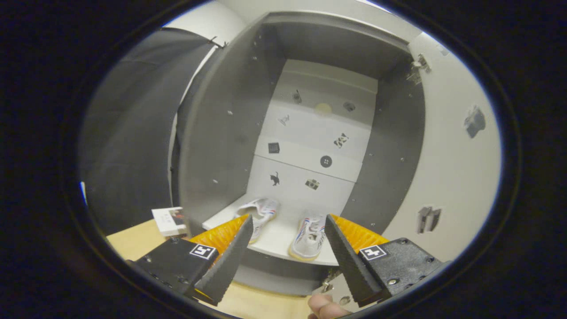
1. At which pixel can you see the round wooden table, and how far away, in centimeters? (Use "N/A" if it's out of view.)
N/A
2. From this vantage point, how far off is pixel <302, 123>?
Measured from the camera, pixel <302, 123> is 44.7 centimetres away.
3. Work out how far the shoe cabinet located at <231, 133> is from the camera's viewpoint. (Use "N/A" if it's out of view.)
The range from the camera to the shoe cabinet located at <231, 133> is 29.0 centimetres.
